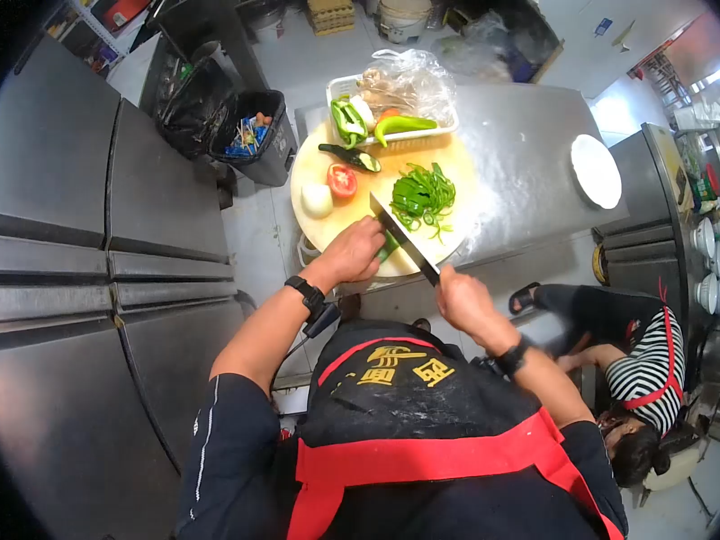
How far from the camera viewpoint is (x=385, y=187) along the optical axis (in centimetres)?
57.2

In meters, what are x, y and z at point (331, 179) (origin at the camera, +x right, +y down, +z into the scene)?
(-0.058, -0.178, 0.523)

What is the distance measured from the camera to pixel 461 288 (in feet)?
1.291

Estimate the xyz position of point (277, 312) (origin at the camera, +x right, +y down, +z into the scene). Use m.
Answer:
(-0.115, 0.059, 0.373)

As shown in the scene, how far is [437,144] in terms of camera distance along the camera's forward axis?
0.583 m

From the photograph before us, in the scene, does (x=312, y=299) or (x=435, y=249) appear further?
(x=435, y=249)

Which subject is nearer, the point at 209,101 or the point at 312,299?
the point at 312,299

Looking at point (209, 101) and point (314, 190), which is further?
point (209, 101)

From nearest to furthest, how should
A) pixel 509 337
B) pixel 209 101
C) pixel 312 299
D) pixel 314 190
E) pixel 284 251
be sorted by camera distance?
1. pixel 509 337
2. pixel 312 299
3. pixel 314 190
4. pixel 209 101
5. pixel 284 251

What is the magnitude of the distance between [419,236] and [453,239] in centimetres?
8.1

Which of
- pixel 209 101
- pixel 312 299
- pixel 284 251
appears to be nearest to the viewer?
pixel 312 299

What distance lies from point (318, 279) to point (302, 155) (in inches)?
12.75

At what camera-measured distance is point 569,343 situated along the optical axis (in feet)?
3.114

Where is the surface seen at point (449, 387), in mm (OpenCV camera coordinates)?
(110, 148, 311)

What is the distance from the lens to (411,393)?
29.9 centimetres

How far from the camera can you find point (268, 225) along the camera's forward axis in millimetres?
1454

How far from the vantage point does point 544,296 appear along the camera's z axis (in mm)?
1256

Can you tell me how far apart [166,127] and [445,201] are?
1028mm

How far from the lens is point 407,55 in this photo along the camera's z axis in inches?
17.14

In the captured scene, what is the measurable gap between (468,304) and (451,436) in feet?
0.689

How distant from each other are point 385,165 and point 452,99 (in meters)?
0.214

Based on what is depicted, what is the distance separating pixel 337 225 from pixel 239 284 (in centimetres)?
103.2

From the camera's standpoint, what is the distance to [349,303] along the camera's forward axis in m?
1.407
